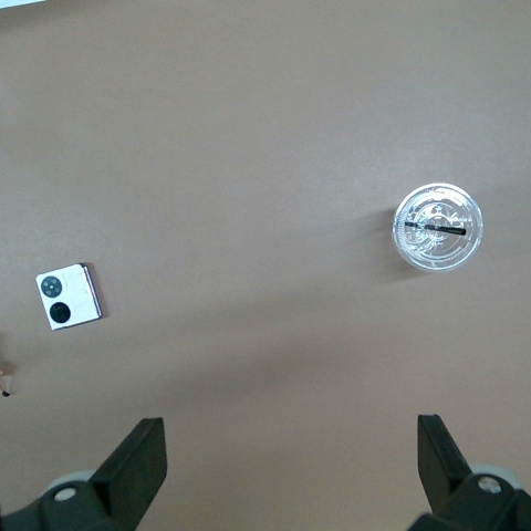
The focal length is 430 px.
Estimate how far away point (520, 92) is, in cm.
58.0
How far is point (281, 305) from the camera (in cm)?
62.7
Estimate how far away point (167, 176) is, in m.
0.616
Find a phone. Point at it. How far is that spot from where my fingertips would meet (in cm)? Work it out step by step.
Where the fingertips would meet: at (292, 423), depth ≈ 16.4 cm
Phone: at (68, 292), depth ≈ 63.3 cm
Forward = object depth - fingertip depth = 63.3 - 16.4 = 46.9 cm
Right of the fingertips ≈ -36.5 cm
Down from the fingertips ≈ -2.2 cm
Total distance = √(forward² + right² + down²) = √(46.9² + (-36.5)² + (-2.2)²) = 59.5 cm
